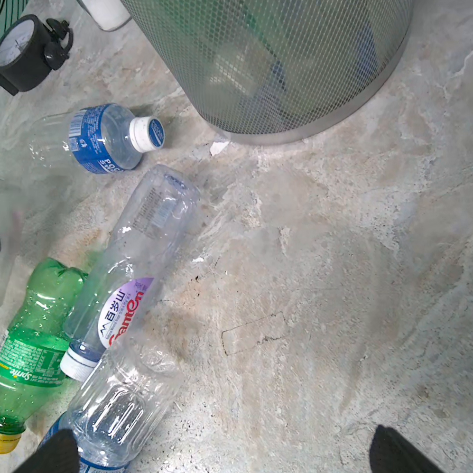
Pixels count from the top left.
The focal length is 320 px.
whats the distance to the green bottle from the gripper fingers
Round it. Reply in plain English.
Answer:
24 centimetres away.
